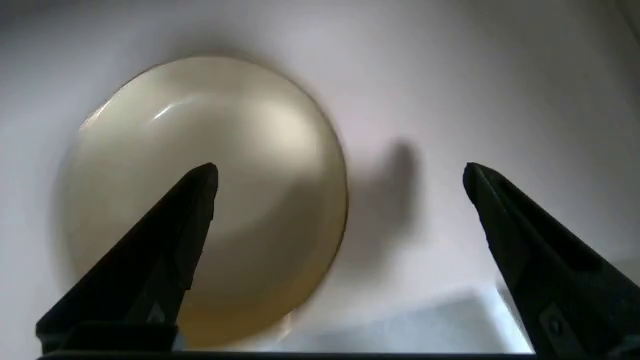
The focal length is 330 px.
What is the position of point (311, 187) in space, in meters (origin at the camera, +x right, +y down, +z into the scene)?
(-0.005, 0.005, 0.190)

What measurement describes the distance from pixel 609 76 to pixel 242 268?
22.2 cm

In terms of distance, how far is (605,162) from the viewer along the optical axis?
161 millimetres

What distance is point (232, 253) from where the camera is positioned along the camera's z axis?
188 millimetres

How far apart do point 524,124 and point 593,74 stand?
45 millimetres

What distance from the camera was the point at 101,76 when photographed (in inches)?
9.02

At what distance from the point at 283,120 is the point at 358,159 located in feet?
0.172

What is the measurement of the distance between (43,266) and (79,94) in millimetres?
116

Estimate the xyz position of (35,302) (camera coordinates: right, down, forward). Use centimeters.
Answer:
(-16.8, 7.2, 19.2)

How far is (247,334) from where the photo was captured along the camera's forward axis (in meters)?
0.175

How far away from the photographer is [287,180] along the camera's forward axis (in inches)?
7.57

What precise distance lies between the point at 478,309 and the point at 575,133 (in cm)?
10.2

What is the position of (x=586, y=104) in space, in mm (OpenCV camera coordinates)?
(138, -39, 170)

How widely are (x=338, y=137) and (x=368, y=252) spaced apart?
0.067 meters

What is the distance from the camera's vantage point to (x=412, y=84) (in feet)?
0.627

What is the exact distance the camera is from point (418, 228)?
0.170 meters

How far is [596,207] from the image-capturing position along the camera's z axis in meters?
0.156

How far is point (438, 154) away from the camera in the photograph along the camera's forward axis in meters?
0.178
